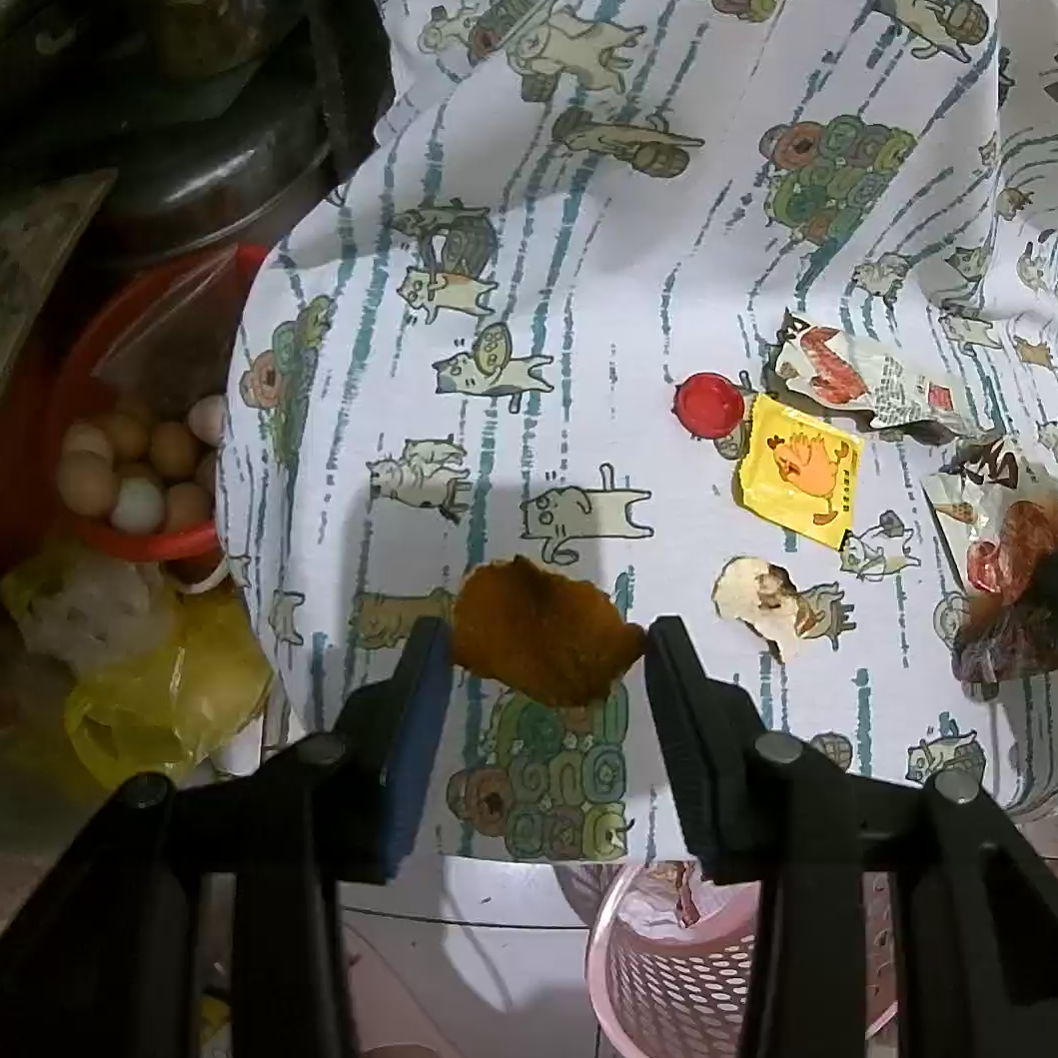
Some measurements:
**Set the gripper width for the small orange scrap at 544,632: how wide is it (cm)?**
2.6 centimeters

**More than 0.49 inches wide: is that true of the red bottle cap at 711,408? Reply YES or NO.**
YES

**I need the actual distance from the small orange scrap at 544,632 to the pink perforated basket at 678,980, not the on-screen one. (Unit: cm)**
46.3 centimeters

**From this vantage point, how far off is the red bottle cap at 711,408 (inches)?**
10.2 inches

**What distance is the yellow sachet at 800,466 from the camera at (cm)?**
25.2 centimeters

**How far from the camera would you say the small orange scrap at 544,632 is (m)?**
0.121 meters

